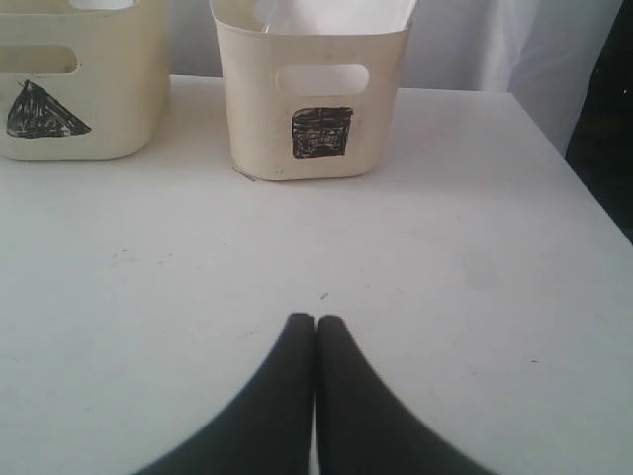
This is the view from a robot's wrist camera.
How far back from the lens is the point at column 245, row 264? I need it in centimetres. 39.8 centimetres.
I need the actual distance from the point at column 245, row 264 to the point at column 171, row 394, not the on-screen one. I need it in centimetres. 12.4 centimetres.
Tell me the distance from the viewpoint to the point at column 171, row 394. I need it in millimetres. 300 millimetres.
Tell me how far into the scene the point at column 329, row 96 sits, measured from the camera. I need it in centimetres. 43.7 centimetres.
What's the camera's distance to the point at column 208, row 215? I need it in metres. 0.454 metres.
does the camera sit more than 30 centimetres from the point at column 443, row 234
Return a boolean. True
